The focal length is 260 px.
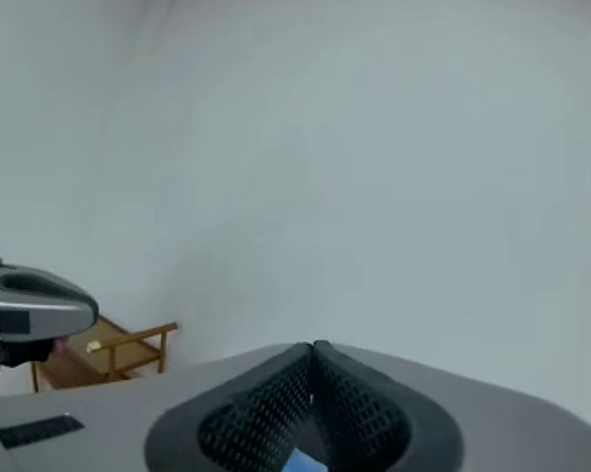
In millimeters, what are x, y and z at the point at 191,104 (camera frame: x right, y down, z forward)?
(-490, -597, 1089)

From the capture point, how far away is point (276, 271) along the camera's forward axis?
91.3 centimetres

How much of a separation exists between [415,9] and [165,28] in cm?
139.8

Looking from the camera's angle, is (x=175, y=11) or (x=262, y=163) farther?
(x=175, y=11)

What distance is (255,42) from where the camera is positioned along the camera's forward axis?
3.272 feet

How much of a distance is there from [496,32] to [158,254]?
1657 millimetres

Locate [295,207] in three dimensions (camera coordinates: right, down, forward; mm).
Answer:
(0, -98, 900)

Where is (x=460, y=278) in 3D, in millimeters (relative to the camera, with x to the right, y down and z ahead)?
(496, 137, 713)

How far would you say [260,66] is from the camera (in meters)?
0.980

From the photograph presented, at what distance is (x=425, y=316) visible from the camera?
0.743m

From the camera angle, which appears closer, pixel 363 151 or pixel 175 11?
pixel 363 151

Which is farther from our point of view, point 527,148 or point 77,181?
point 77,181

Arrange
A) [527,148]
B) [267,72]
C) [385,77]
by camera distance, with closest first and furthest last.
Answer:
1. [527,148]
2. [385,77]
3. [267,72]

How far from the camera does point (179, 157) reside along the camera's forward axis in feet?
3.571

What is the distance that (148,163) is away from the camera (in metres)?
1.156

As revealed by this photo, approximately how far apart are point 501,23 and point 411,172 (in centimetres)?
74.6

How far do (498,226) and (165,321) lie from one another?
130.8 cm

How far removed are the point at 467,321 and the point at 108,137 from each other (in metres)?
1.903

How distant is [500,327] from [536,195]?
0.428 metres

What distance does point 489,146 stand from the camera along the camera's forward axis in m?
0.685

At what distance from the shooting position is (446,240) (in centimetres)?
73.1

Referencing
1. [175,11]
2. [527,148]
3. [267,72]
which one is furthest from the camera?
[175,11]

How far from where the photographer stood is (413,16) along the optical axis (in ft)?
2.517
